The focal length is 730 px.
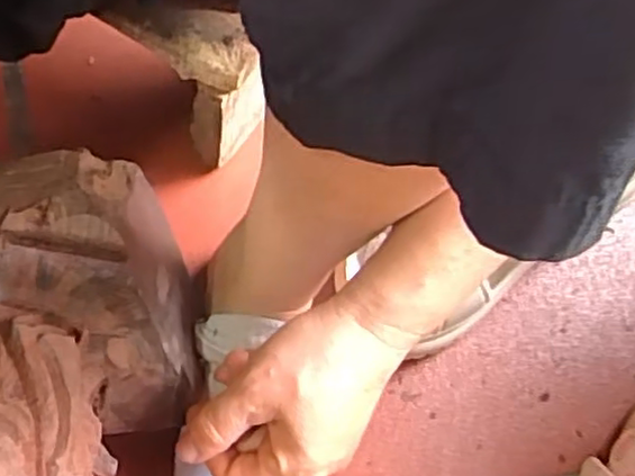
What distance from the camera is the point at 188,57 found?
17.55 inches

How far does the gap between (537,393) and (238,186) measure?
0.245m

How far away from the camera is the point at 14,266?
32.8 cm

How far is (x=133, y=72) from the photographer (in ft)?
1.912

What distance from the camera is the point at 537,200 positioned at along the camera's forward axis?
0.207 m

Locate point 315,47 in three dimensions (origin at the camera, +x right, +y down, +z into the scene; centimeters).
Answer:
(-0.2, -5.7, 23.7)

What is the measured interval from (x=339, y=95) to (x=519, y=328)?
1.017 ft

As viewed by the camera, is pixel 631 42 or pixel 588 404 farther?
pixel 588 404

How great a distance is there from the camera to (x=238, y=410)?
1.078 ft

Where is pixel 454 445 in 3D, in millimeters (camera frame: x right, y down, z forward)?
(84, 130, 466)

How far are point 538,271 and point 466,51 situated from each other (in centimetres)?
34.8

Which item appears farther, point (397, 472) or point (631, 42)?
point (397, 472)

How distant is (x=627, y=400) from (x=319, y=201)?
0.287 meters

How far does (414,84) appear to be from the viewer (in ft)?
0.768

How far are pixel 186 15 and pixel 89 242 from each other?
0.176 m

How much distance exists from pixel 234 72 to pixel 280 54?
0.655 feet

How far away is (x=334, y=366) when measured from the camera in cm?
32.5

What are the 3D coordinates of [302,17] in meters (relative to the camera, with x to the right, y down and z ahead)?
(-0.006, -0.064, 0.231)

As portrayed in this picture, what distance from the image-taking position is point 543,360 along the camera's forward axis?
0.504 m

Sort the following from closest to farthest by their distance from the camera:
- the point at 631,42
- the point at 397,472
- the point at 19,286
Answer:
1. the point at 631,42
2. the point at 19,286
3. the point at 397,472

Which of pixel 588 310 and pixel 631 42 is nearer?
pixel 631 42

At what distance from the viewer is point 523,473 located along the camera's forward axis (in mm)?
465

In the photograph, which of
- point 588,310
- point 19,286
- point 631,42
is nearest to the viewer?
point 631,42
